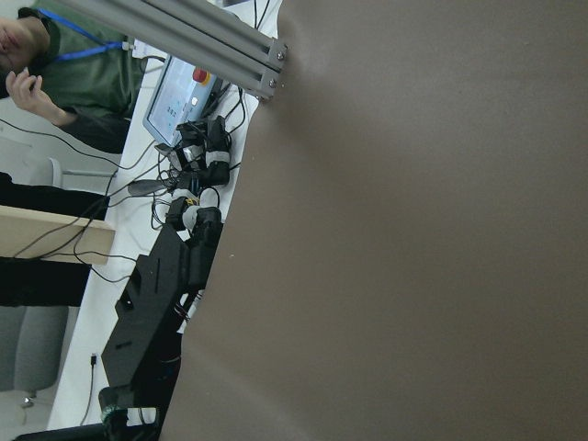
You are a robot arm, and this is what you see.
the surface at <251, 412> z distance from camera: 456 mm
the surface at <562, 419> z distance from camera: 259 mm
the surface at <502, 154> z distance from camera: 311 mm
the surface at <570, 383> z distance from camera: 259 mm
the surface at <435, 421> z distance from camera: 314 mm
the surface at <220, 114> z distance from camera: 811 mm
